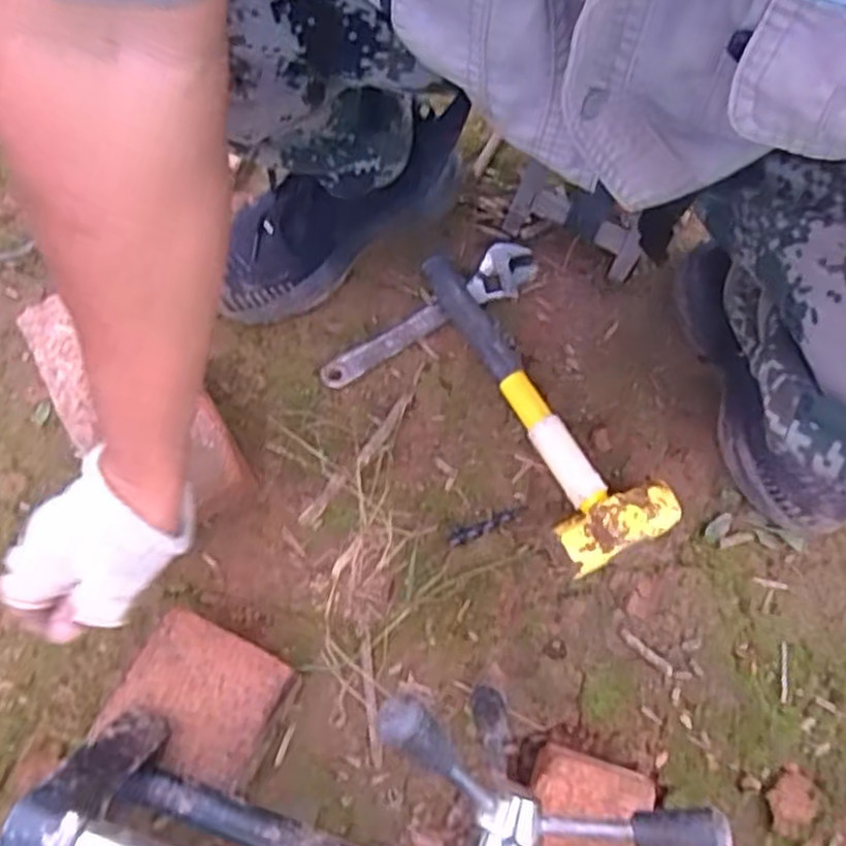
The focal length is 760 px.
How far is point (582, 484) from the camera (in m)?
0.656
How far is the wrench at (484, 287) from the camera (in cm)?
73.6
